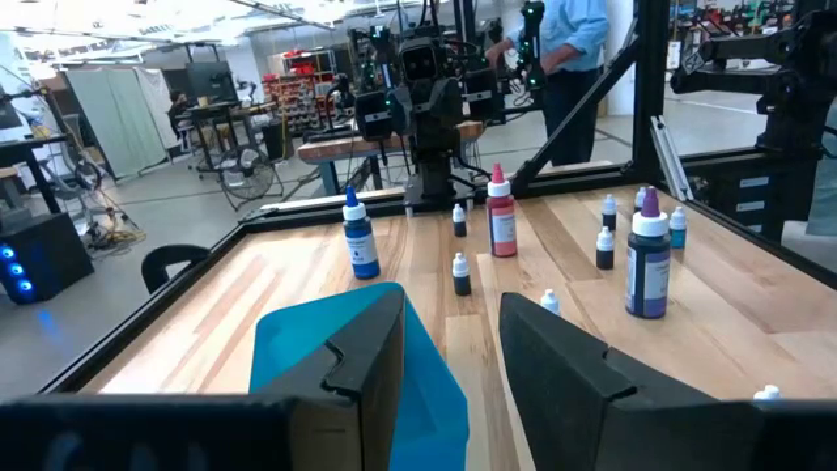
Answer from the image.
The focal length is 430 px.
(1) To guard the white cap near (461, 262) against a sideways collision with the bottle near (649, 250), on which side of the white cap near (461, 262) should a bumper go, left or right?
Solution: Right.
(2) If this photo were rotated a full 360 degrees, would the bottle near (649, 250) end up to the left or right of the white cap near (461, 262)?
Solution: Right.
